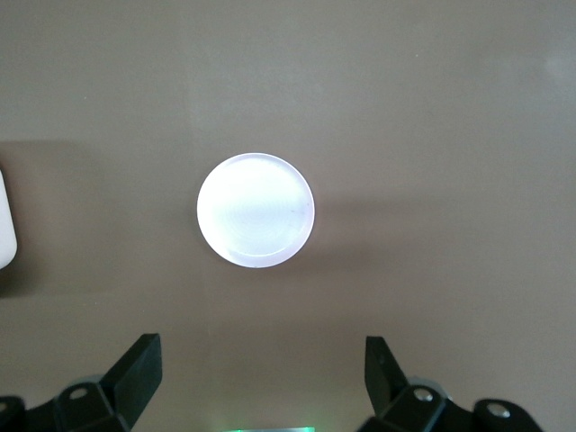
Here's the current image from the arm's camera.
**What's the depth of the surface at (458,202) in this frame?**
0.566m

**the depth at the surface at (298,104)?**
0.532m

**Depth reading at the surface at (148,117)?**
0.535m

**What distance is the surface at (133,364) from the camera at?**
0.122m

